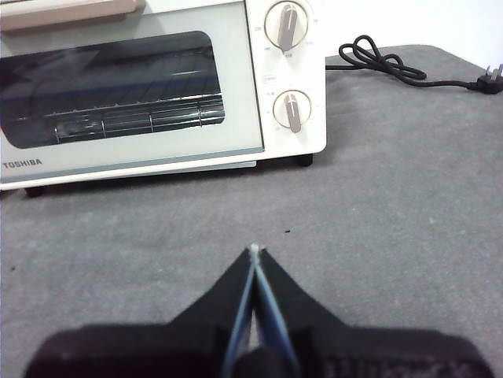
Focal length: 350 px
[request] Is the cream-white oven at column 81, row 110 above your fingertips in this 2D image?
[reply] yes
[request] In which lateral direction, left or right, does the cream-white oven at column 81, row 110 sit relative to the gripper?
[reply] left
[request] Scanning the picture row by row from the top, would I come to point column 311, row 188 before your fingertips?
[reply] yes
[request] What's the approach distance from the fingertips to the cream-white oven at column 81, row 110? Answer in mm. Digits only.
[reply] 236
